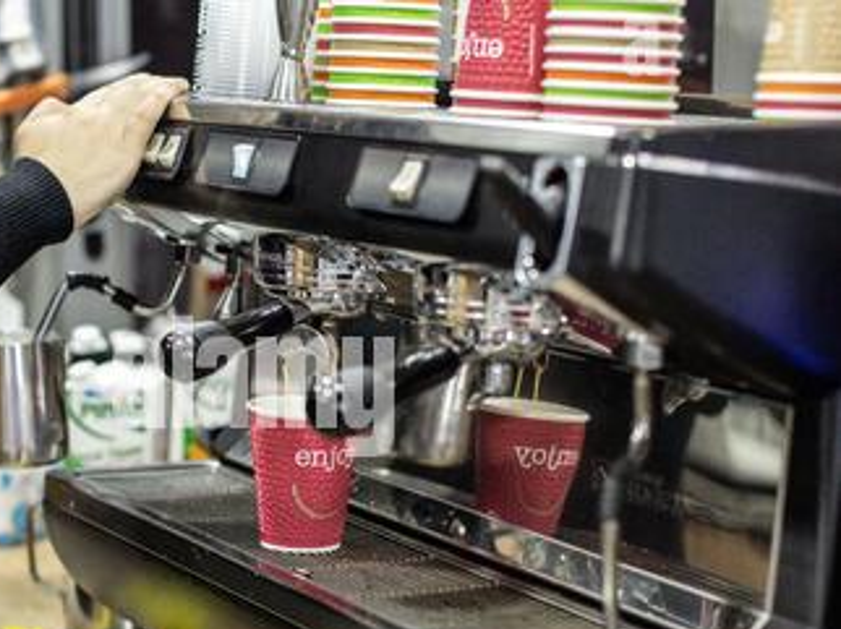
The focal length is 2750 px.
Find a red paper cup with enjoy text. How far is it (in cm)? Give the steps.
Pixel: (299, 478)
Opposite edges: (278, 398), (317, 552)
Size in the image = sqrt((317 - 278)^2 + (552 - 398)^2) = 159 px
Physical size: about 12.2 cm
Distance from the camera = focal length * physical size / size in the image = 2750 * 12.2 / 159 = 211.0 cm
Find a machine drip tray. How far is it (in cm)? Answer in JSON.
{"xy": [408, 612], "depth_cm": 197.3}
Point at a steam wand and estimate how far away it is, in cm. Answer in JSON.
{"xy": [615, 494], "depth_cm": 181.4}
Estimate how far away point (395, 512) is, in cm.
219.4
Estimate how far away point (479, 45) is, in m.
1.933
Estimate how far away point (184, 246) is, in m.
2.240
